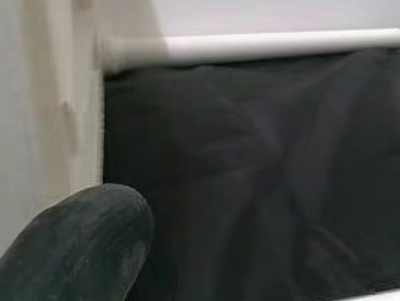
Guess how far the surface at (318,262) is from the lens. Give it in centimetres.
24.8 centimetres
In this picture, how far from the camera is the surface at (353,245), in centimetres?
26.0 centimetres
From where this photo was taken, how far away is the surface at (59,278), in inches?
2.6 inches
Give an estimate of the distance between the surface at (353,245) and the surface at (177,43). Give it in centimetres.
41.5 centimetres
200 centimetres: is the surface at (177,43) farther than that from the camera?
no
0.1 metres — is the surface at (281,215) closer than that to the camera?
no
